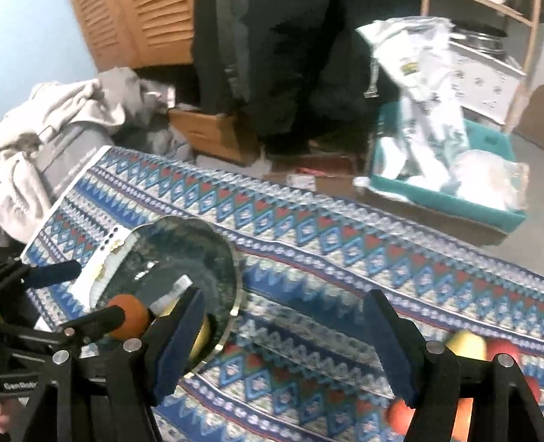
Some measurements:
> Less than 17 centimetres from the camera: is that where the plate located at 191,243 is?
No
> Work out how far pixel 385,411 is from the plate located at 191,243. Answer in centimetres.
34.2 centimetres
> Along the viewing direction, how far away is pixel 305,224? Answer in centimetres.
36.8 centimetres
